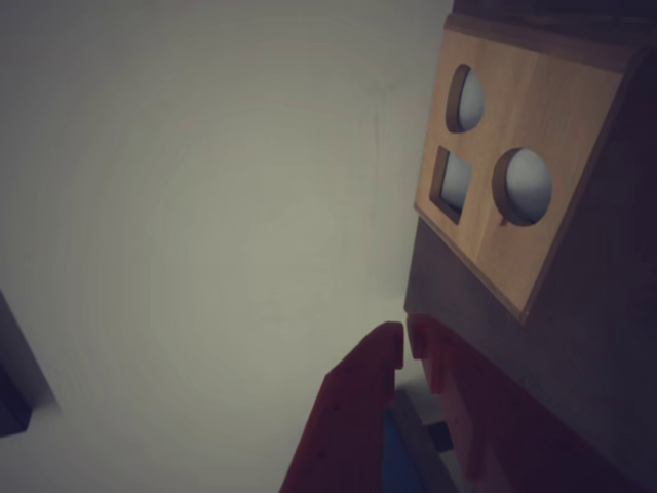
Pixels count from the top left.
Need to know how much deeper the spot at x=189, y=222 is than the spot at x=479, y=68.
About 15.7cm.
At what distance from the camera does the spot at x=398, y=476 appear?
About 86.4cm.
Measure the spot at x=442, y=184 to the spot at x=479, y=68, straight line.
About 11.6cm.
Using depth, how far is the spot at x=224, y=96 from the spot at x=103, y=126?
About 10.8cm.
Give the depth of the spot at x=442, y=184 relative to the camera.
About 75.7cm.
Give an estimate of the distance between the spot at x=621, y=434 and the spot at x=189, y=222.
About 42.5cm.
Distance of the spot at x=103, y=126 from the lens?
About 77.1cm.
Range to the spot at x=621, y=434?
About 74.8cm.
